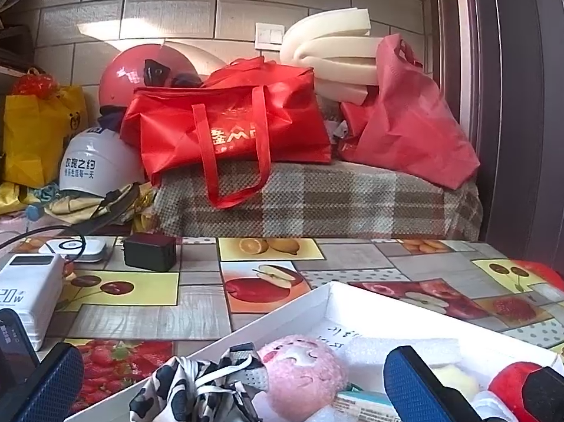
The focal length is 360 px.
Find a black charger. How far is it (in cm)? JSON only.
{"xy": [150, 251], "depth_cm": 46.8}
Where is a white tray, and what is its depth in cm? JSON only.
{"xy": [315, 298], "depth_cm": 33.7}
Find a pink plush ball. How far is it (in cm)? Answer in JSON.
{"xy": [300, 375], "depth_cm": 20.7}
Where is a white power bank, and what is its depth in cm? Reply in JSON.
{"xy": [20, 295], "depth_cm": 28.7}
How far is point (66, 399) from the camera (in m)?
0.091
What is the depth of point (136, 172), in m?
0.796
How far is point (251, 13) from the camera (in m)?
0.888
